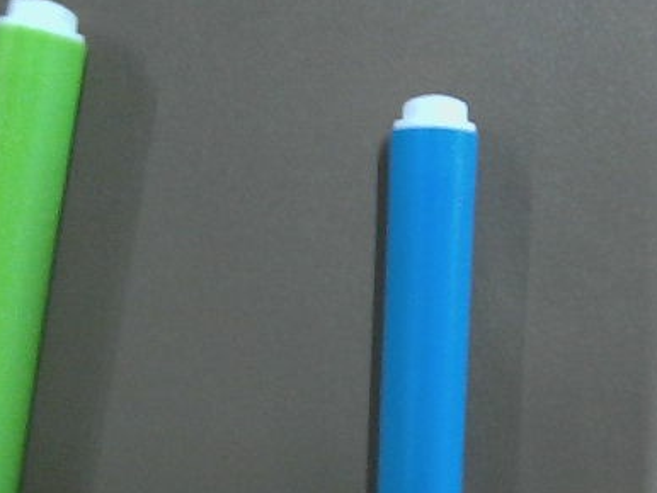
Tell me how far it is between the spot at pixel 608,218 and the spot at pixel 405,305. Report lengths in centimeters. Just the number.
4.4

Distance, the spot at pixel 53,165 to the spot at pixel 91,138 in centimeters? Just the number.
1.1

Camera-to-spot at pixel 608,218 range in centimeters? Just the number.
14.7

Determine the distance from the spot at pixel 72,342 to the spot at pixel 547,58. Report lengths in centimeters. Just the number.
10.5

